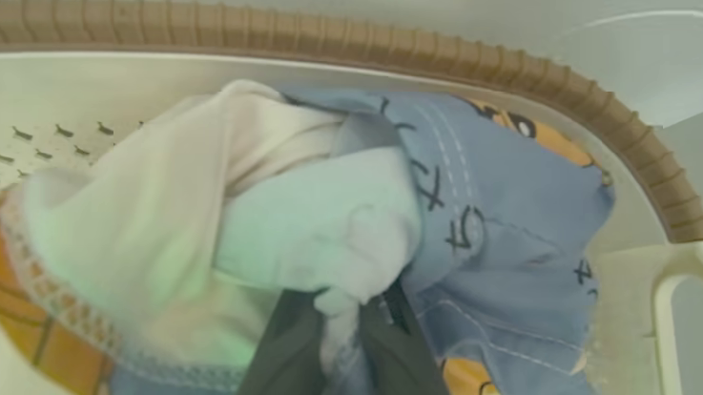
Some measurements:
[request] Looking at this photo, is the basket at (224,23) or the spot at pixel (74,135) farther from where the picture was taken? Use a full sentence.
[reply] When the basket at (224,23) and the spot at pixel (74,135) are compared by camera distance, the farther is the spot at pixel (74,135).
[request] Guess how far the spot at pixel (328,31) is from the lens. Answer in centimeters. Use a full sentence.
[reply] The spot at pixel (328,31) lies at roughly 12.0 cm from the camera.
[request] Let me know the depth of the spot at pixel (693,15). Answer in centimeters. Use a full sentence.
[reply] Along the camera's viewing axis, the spot at pixel (693,15) is 16.4 cm out.
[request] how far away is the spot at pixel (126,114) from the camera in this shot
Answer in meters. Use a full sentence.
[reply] The camera is separated from the spot at pixel (126,114) by 0.135 m.
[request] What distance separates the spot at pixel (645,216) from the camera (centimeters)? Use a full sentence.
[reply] Measured from the camera, the spot at pixel (645,216) is 13.3 cm away.
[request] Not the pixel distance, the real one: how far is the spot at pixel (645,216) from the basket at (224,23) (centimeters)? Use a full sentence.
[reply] Taking depth into account, the spot at pixel (645,216) and the basket at (224,23) are 12.7 cm apart.
